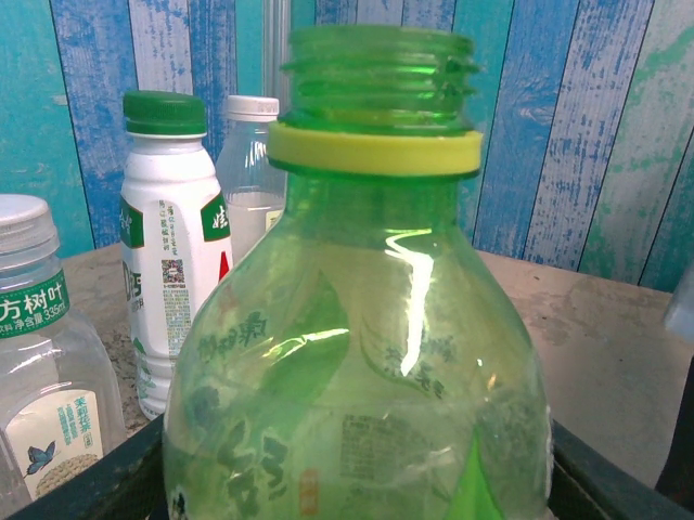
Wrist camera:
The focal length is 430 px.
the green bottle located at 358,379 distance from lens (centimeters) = 5.0
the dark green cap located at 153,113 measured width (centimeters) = 2.2
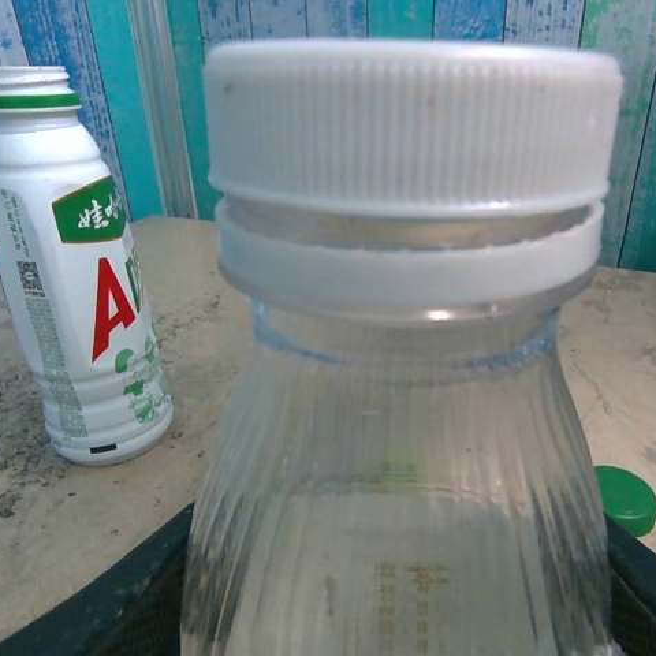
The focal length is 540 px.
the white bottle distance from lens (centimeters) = 23.7
